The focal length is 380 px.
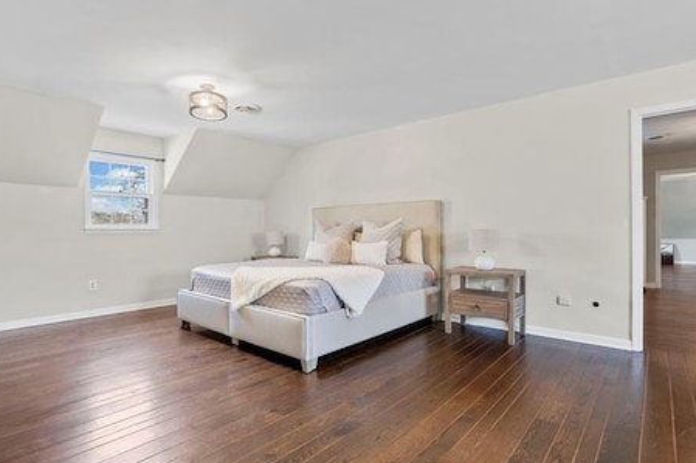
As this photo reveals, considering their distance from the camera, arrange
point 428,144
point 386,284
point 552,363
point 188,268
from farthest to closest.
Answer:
point 188,268
point 428,144
point 386,284
point 552,363

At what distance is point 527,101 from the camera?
12.5 feet

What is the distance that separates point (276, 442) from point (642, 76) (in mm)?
3902

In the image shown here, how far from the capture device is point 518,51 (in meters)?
2.82

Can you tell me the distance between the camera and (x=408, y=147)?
183 inches

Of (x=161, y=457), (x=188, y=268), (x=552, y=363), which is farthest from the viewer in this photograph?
(x=188, y=268)

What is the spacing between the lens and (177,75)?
303cm

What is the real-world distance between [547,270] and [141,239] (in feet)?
15.9

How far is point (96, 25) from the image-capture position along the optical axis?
225 cm

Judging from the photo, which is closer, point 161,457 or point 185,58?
point 161,457

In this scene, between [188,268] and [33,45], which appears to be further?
[188,268]

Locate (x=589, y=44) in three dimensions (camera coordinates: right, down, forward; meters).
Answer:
(1.68, -1.31, 2.75)

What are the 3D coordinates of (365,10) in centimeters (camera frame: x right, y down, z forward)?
(9, -129, 221)

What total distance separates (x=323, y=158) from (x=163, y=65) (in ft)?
9.58

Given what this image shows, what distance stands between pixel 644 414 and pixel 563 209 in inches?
75.1

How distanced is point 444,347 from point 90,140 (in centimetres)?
422

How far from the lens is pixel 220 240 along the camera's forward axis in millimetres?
5905

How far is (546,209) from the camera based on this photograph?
3.73 metres

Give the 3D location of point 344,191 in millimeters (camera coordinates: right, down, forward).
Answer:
(-64, -564, 5303)

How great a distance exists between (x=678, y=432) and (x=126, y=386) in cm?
321

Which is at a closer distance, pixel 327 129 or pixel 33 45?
pixel 33 45

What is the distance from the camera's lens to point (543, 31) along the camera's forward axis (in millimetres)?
2538

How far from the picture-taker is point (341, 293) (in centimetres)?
304
